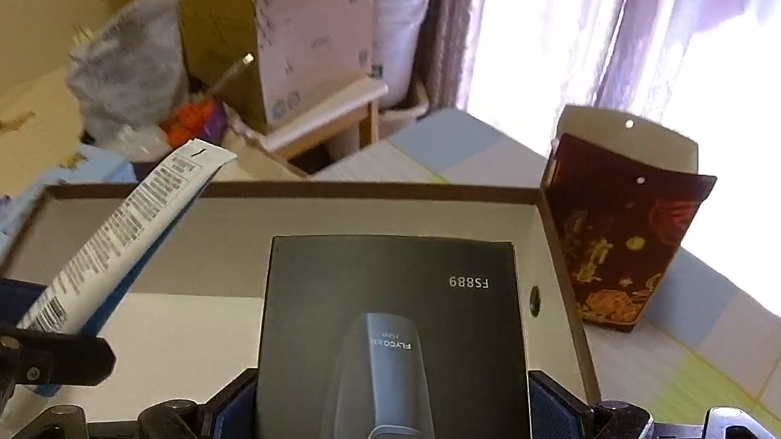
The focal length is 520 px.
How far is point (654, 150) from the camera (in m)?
0.286
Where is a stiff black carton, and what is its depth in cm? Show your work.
Pixel: (393, 411)
Edge pixels: (257, 382), (525, 376)
Size in pixels = √((525 - 257)² + (382 - 376)²) = 268 px
Physical size ≈ 6.7 cm
Depth = focal length × physical size / size in pixels = 520 × 6.7 / 268 = 13.0 cm
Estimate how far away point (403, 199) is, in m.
0.316
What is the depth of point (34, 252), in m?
0.288
